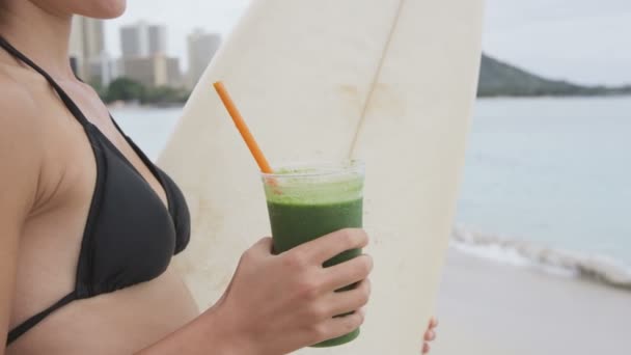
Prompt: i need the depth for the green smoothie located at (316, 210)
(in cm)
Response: 74.4 cm

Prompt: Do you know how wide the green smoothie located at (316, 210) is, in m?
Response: 0.075 m

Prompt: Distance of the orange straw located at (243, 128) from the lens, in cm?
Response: 79.2 cm

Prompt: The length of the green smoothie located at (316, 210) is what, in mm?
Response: 144 mm

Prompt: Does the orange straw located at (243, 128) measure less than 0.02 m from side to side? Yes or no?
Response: yes

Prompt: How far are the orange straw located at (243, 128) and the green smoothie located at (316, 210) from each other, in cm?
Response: 10.3 cm

